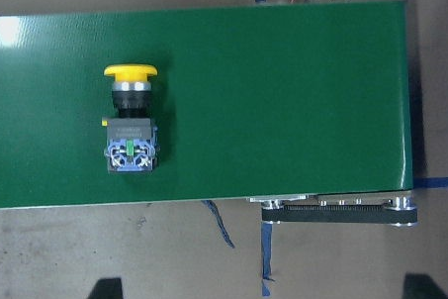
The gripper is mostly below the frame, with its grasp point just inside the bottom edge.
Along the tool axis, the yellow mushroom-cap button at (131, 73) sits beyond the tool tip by 20 centimeters.
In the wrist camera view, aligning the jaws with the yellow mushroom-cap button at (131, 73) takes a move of 8 centimeters to the left and 7 centimeters up.
